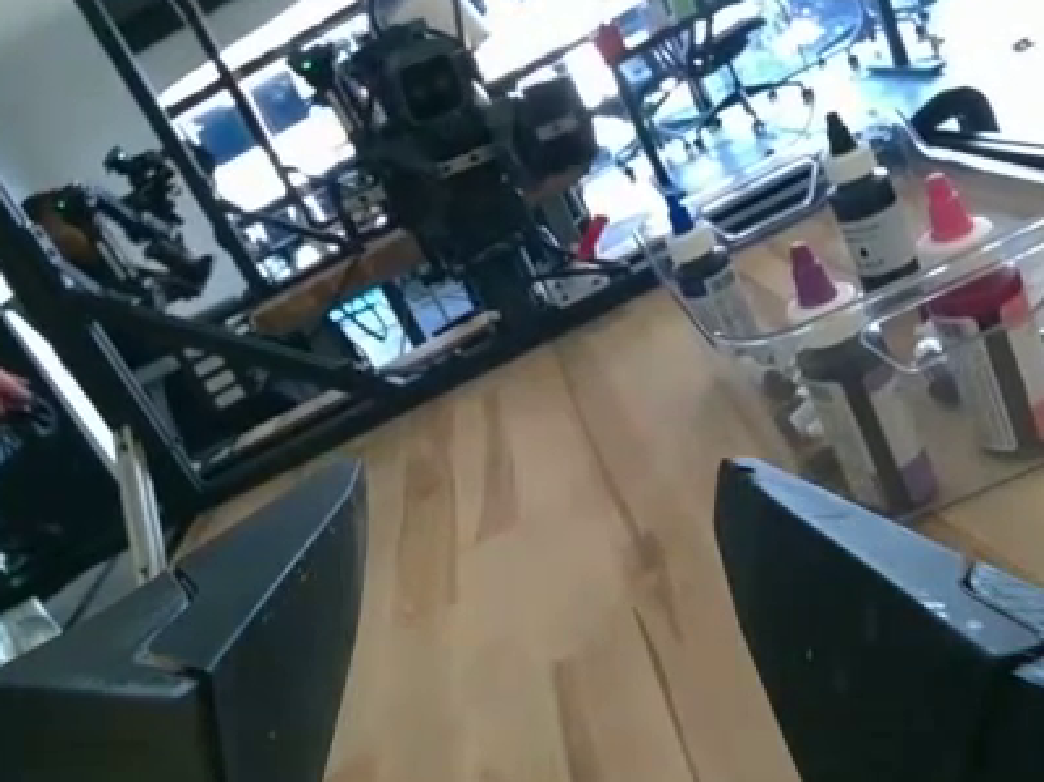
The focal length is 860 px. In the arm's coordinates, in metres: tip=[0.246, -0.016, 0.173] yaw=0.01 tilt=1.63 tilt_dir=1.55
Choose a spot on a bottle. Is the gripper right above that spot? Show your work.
Bottle: pixel (864, 417)
Where the gripper would land: below the image
Gap right in the image ~ 0.089 m
Gap up in the image ~ 0.221 m
Image right, in the arm's axes = (cos(yaw), sin(yaw)) = (cos(0.01), sin(0.01)) = (1.000, 0.010)
Image up, in the arm's axes = (-sin(yaw), cos(yaw)) = (-0.010, 1.000)
Move = gap right * image right + gap up * image up = 0.089 * (1.000, 0.010) + 0.221 * (-0.010, 1.000) = (0.087, 0.222) m
Goal = tip + move = (0.246, -0.016) + (0.087, 0.222) = (0.333, 0.206) m
Distance to move = sqrt(0.087**2 + 0.222**2) = 0.238 m
Lined up (within 0.02 m)? 0.238 >= 0.02, so no
